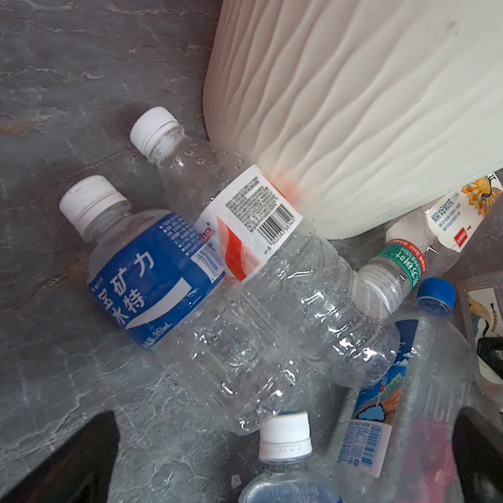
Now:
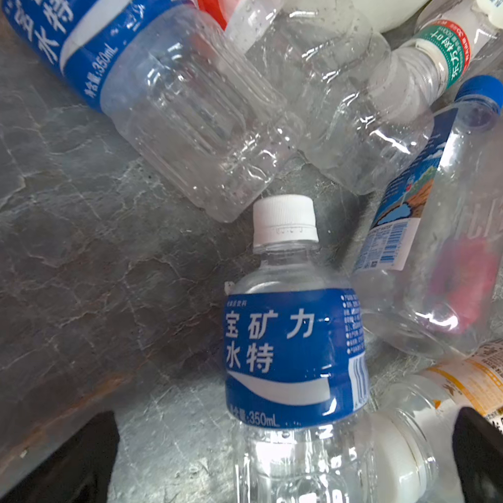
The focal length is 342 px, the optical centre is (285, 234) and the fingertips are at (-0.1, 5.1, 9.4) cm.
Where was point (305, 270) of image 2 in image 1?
[302, 487]
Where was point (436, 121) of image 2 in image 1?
[402, 331]
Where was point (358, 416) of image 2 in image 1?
out of view
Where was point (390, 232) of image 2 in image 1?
[369, 432]
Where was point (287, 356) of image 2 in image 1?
out of view
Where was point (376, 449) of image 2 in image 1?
out of view
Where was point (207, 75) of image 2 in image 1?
[234, 337]
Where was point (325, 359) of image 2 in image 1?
out of view
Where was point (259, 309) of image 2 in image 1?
out of view
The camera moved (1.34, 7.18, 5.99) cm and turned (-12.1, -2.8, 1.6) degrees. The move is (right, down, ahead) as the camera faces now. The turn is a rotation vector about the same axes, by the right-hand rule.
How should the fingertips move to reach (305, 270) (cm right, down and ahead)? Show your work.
Same point in image 1: (302, 487)
Lens distortion: small, but non-square pixels can throw off triangulation
Estimated depth ≈ 14.9 cm
Right of the camera = (x − centre x) × depth ÷ focal length = (305 − 285) × 14.9 ÷ 342 = 0.9 cm
Down from the camera = (y − centre y) × depth ÷ focal length = (270 − 234) × 14.9 ÷ 342 = 1.6 cm
Offset = (right, down, depth) − fingertips = (0.9, 1.6, 14.9) − (-0.1, 5.1, 9.4) = (1.0, -3.5, 5.5) cm
Between the fingers? no
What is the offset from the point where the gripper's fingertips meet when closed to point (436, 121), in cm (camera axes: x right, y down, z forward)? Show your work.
Same point in image 1: (402, 331)
Lens distortion: small, but non-square pixels can throw off triangulation
Estimated depth ≈ 20.6 cm
Right of the camera ≈ 9.1 cm
Down from the camera ≈ -6.3 cm
Offset = (right, down, depth) − fingertips = (9.1, -6.3, 20.6) − (-0.1, 5.1, 9.4) = (9.2, -11.4, 11.2) cm
Between the fingers? no
